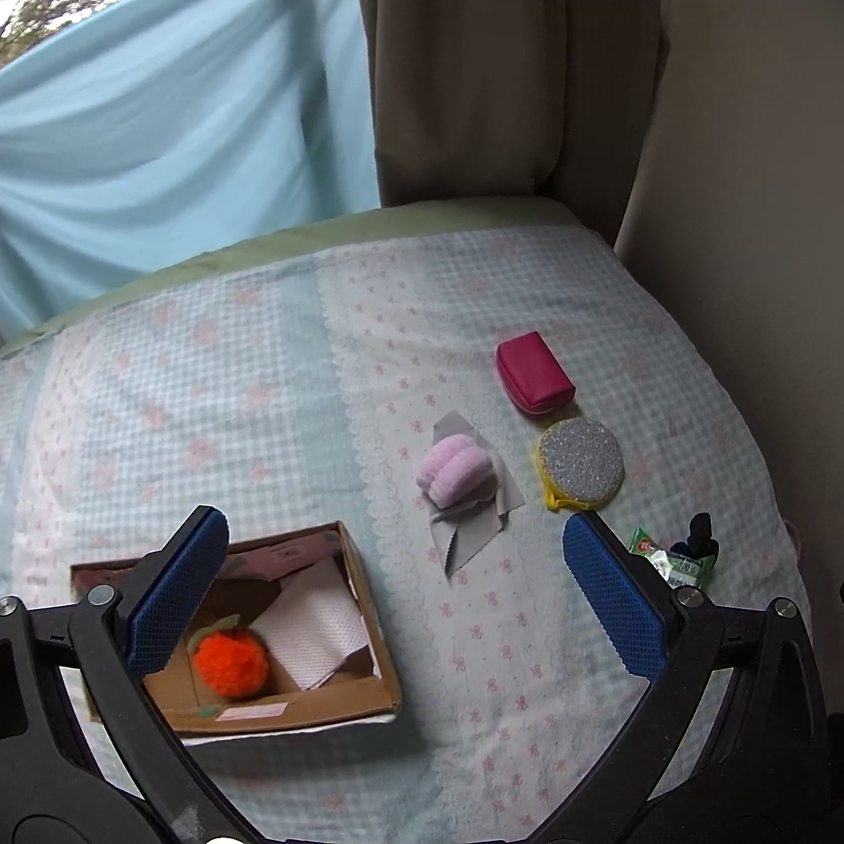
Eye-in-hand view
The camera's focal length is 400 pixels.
Operator: Tap the orange pompom at (229, 660) on its side farthest from the pink plush roll at (456, 464). Does it scoot right or left as the camera sees it?
Robot: right
Operator: After a quarter turn clockwise of the image, which of the orange pompom at (229, 660) or the pink plush roll at (456, 464) lies closer to the left edge?
Robot: the orange pompom
Operator: If the orange pompom at (229, 660) and the pink plush roll at (456, 464) exchange spots in this image, where does the orange pompom at (229, 660) sit relative to the pink plush roll at (456, 464), right or left?
Robot: right
